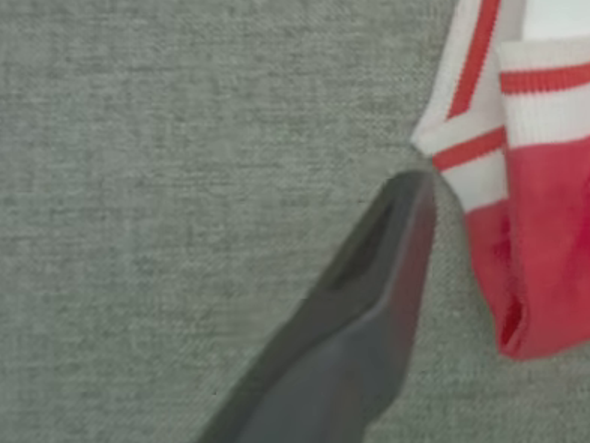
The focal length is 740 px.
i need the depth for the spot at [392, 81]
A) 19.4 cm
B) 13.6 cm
B
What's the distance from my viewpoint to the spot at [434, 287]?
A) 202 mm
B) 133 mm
B
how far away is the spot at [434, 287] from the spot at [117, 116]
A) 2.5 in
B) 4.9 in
A
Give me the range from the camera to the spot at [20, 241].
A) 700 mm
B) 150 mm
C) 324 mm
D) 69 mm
B
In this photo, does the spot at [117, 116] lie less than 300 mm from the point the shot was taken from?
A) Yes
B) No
A
